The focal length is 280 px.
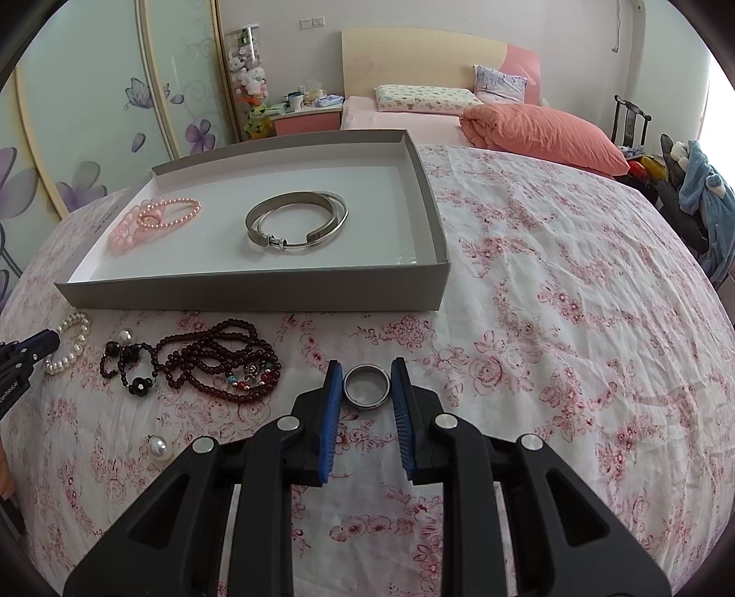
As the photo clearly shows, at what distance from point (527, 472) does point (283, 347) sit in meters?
0.123

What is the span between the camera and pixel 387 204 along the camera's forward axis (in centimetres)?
22.0

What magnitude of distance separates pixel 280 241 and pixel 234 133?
228.2cm

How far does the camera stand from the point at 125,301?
14.8 centimetres

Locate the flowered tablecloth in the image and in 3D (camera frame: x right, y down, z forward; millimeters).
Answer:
[551, 299], at (119, 1, 155)

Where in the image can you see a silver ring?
[366,387]

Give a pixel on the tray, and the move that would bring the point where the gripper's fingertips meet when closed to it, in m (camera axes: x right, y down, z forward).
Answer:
(257, 292), offset (-0.057, -0.040, 0.008)

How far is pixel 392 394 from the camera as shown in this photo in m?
0.119

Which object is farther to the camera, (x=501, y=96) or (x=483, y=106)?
(x=501, y=96)

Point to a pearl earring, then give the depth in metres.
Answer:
(159,446), 0.097 metres

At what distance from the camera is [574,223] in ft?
0.688

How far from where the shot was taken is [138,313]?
15.6cm

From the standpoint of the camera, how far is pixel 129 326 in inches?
5.91

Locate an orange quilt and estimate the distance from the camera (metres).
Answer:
[542,131], 0.782 metres

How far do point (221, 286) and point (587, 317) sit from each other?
0.221 meters

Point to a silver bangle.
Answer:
[296,225]

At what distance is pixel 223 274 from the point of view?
12.7cm

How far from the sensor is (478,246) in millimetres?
187

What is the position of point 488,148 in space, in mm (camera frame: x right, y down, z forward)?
(488, -604, 950)

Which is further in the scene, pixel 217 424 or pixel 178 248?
pixel 178 248

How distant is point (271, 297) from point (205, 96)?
6.731ft

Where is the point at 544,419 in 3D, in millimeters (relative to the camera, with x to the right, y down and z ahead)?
(86, 59, 109)

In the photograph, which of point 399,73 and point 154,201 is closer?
point 154,201
